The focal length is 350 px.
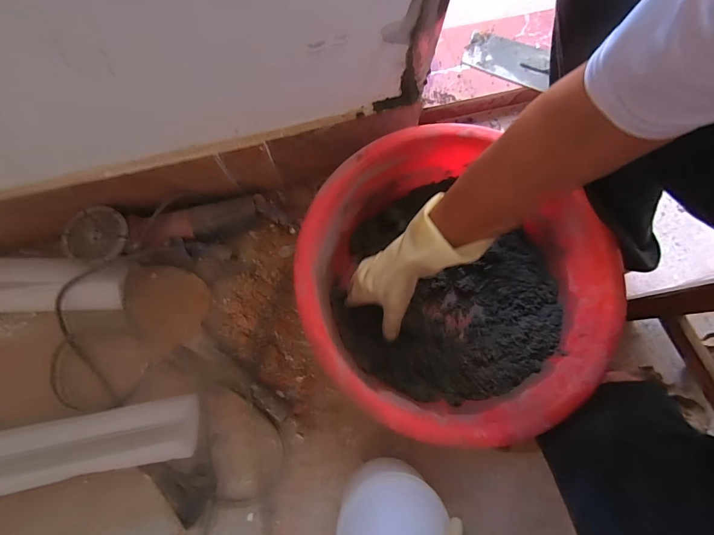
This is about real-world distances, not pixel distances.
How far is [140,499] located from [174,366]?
204mm

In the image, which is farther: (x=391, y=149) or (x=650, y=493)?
(x=391, y=149)

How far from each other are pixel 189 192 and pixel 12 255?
1.151 feet

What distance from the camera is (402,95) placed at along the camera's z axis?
1.743ft

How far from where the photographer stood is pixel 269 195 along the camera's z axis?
2.152ft

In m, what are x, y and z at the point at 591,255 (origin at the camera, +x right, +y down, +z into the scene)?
(0.338, -0.018, 0.504)

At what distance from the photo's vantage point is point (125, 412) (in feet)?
1.76

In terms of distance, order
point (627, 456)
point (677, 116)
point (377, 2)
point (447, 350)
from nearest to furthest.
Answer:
point (677, 116) < point (627, 456) < point (377, 2) < point (447, 350)

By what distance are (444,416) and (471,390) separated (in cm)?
10.3

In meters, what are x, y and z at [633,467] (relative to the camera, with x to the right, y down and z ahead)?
(0.260, 0.188, 0.330)

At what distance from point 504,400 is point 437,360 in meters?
0.12

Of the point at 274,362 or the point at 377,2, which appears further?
the point at 274,362

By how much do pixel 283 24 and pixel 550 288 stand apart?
55.0 cm

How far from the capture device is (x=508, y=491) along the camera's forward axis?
549 mm

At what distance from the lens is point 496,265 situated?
0.60 meters

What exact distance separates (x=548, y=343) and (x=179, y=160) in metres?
0.61

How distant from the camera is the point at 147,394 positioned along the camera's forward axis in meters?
0.57

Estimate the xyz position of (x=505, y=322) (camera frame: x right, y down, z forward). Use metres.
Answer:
(0.249, 0.091, 0.584)

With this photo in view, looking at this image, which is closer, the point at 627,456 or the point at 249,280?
the point at 627,456

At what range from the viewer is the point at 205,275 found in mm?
619

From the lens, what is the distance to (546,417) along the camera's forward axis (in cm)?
42.7

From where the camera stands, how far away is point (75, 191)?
1.676ft

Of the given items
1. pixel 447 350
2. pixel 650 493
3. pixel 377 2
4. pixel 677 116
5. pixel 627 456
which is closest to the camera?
pixel 677 116
